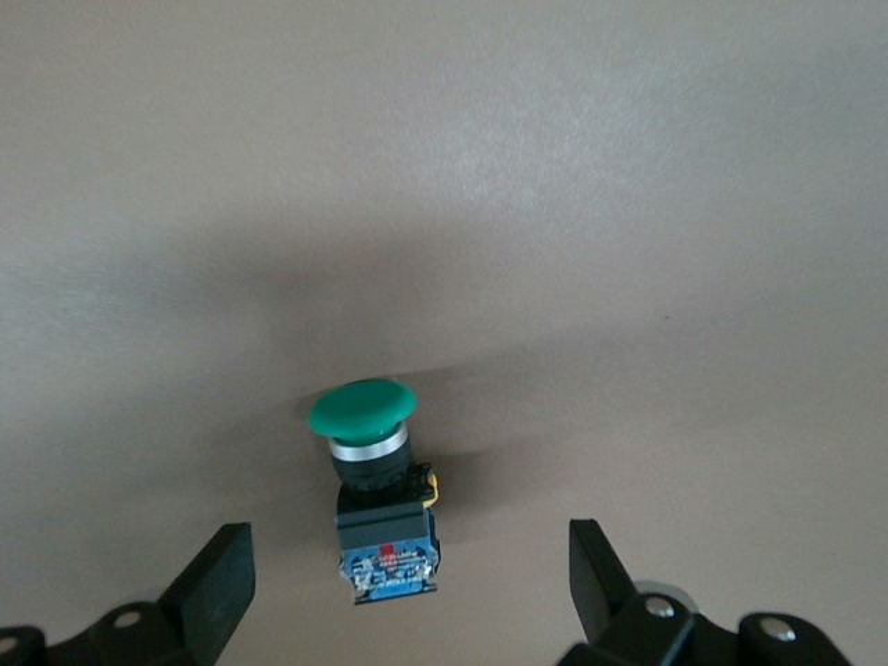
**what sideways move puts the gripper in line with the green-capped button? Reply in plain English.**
0.7 inches to the left to line up with the green-capped button.

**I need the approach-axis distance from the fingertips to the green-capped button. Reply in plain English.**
Close to 1.2 inches.

